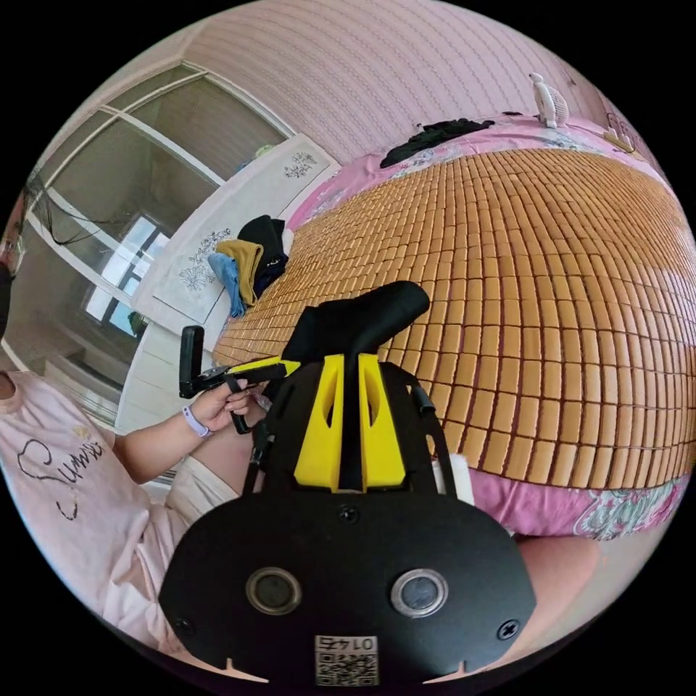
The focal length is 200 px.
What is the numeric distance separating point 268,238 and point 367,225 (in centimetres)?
46.1

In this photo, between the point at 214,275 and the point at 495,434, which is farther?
the point at 214,275

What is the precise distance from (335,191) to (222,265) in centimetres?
84.9

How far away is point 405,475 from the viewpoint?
5.9 cm

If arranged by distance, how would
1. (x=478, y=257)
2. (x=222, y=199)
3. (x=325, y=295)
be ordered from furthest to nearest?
1. (x=222, y=199)
2. (x=325, y=295)
3. (x=478, y=257)

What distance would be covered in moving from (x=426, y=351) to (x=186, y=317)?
3.994ft

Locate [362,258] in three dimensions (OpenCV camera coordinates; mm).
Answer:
(31, -232, 456)

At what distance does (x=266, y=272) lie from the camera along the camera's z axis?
2.462 ft

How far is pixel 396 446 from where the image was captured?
67mm

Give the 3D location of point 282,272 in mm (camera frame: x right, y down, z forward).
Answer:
(-279, -340, 775)

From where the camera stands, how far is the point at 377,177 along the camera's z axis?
727mm

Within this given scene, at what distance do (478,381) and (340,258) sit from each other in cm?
46.3

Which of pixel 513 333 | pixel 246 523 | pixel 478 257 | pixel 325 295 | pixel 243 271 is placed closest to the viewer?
pixel 246 523

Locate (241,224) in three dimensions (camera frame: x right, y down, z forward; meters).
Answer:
(-0.682, -0.819, 1.015)

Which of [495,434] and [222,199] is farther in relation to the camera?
[222,199]

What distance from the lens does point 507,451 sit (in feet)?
0.496

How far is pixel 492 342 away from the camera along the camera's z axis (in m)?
0.209

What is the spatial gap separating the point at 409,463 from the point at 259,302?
2.862 ft

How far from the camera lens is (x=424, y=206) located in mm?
412

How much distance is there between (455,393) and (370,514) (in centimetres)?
20.5

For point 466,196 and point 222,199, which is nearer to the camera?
point 466,196

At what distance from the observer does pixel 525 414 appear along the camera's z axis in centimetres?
15.4

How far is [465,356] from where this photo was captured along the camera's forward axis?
224 millimetres
